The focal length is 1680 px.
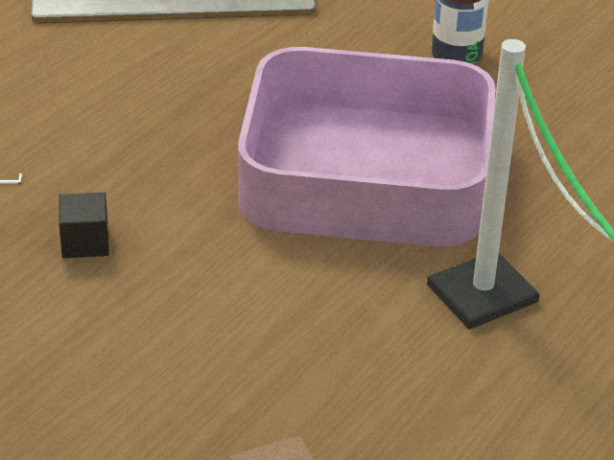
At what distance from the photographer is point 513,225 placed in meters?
1.75

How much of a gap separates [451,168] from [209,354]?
0.38 metres

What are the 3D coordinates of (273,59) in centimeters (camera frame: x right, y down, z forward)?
(-3.6, -18.7, 184.6)

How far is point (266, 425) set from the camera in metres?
1.52

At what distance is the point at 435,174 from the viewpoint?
180.6 centimetres

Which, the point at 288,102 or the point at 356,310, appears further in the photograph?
the point at 288,102

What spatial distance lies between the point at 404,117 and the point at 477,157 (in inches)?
4.11

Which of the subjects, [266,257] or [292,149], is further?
[292,149]

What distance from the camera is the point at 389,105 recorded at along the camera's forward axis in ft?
6.19

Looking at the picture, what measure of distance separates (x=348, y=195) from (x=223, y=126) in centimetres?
23.7

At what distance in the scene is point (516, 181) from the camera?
180.6 cm

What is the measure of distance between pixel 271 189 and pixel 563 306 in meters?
0.31

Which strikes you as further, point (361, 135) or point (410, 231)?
point (361, 135)

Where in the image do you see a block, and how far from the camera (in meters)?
(83, 224), 1.665 meters

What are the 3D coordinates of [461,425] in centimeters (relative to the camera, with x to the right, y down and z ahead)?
(14.1, 17.8, 153.2)

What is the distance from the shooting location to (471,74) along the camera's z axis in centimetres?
183.9

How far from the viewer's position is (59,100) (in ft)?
6.22

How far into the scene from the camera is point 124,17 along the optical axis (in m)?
2.02
